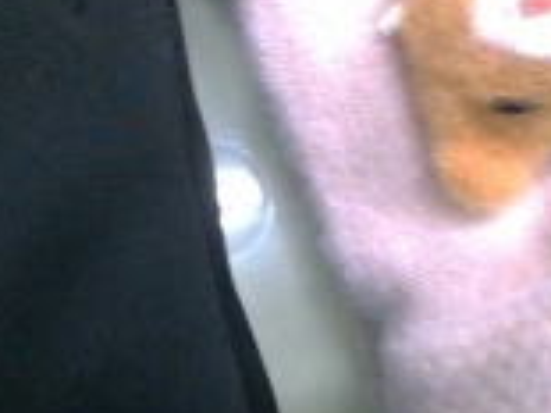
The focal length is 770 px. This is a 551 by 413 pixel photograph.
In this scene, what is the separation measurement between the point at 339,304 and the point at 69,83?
70 millimetres

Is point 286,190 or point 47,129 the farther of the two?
point 286,190

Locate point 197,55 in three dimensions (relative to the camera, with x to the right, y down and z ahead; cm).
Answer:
(-1.7, -3.3, 16.6)

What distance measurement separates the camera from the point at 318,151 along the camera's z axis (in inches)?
5.21

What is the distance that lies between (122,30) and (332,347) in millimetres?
74

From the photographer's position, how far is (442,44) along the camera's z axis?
0.117m

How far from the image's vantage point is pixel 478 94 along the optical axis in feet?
0.380

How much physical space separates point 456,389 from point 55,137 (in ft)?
0.250

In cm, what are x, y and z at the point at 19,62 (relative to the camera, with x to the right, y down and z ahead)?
(-4.5, -2.5, 13.0)

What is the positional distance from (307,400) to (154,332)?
43 mm

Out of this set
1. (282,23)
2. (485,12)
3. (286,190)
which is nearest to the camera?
(485,12)

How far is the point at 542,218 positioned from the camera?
0.126 meters

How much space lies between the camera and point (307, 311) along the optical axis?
159 mm

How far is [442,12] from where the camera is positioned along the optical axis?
118mm

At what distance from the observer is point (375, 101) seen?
128mm

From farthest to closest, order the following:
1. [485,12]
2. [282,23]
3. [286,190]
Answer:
[286,190] → [282,23] → [485,12]

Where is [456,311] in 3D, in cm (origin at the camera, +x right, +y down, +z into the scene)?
(2.8, 1.6, 12.4)

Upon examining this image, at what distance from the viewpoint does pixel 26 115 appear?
12.8 centimetres

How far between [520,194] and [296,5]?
0.162 feet

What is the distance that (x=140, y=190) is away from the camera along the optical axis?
0.424ft

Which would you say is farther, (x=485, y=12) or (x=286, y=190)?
(x=286, y=190)
